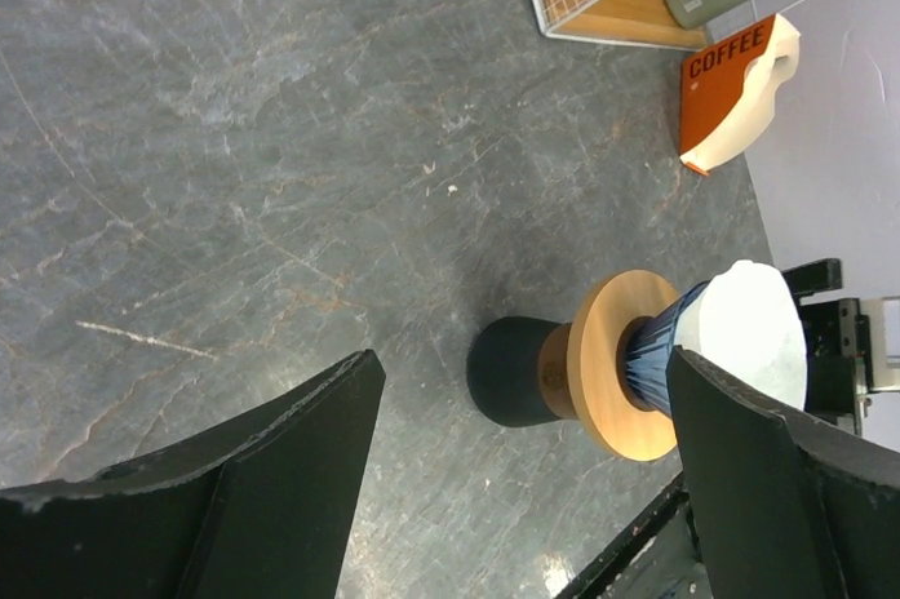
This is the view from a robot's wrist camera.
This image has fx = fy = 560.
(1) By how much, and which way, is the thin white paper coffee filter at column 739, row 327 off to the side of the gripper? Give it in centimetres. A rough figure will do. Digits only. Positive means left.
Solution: -11
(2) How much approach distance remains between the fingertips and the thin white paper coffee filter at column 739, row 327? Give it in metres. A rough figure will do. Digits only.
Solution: 0.09
